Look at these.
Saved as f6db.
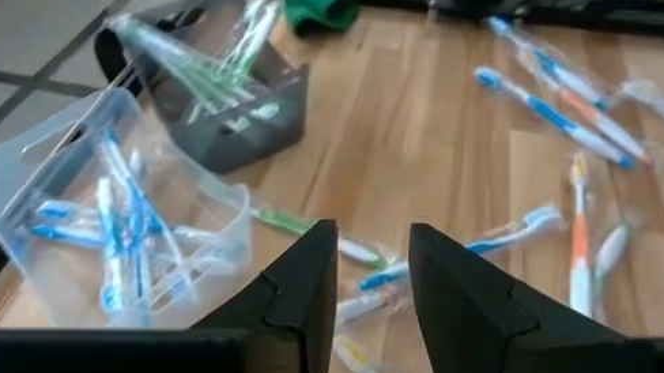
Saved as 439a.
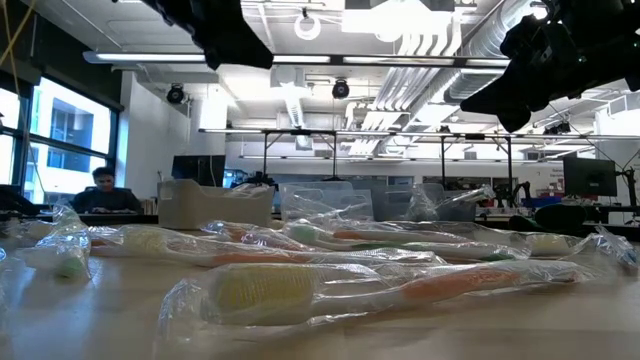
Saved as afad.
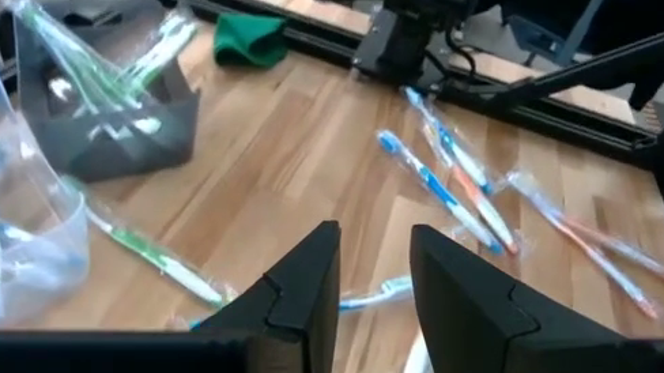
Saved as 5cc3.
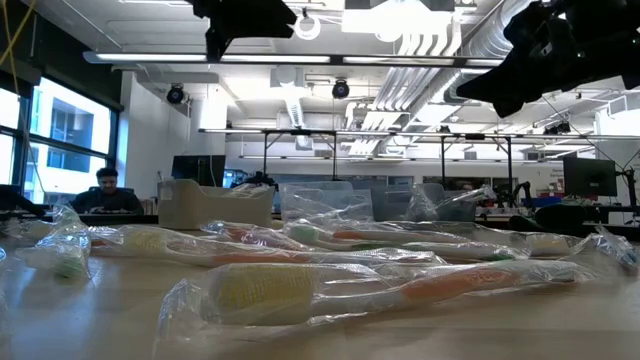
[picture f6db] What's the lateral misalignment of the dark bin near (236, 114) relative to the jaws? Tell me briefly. 9.4 centimetres to the left, roughly.
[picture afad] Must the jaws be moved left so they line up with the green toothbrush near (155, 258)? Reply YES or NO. YES
